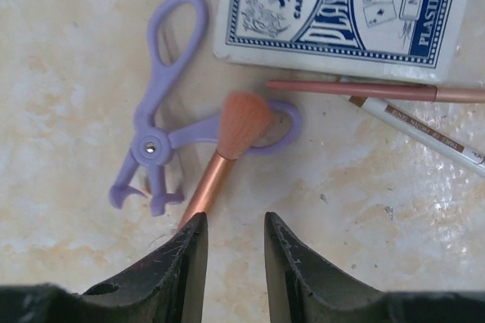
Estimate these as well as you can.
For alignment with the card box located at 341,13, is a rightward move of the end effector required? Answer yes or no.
yes
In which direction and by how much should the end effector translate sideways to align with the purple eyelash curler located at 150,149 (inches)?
Close to 1.5 inches to the left.
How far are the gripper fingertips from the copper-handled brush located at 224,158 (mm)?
27 millimetres, roughly.
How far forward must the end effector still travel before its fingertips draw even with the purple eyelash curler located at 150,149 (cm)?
3.1 centimetres from the fingertips.
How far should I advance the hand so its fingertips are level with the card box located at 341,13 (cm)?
Something like 4.8 centimetres.
